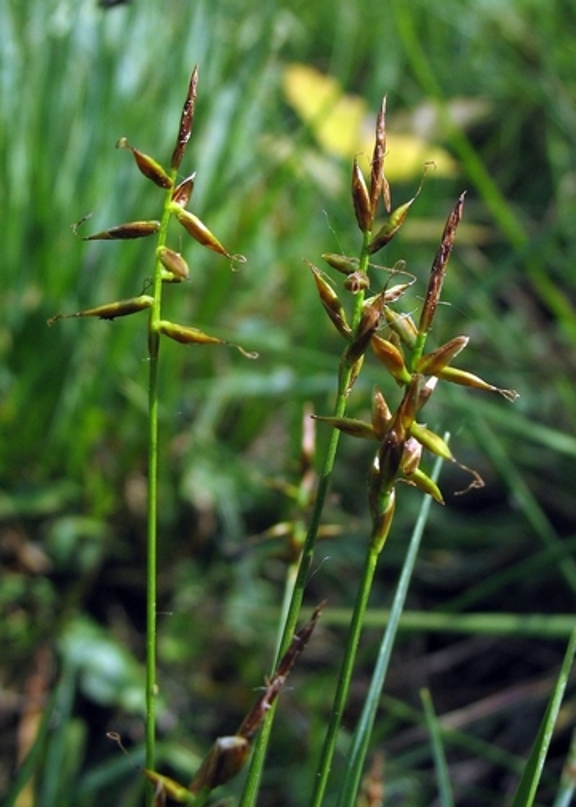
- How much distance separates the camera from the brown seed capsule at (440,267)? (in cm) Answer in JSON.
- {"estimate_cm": 9.0}
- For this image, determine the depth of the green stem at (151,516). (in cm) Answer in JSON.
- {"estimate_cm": 10.0}
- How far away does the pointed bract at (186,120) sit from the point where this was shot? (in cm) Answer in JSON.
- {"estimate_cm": 9.2}
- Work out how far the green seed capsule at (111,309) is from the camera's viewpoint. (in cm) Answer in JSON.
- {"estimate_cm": 9.4}
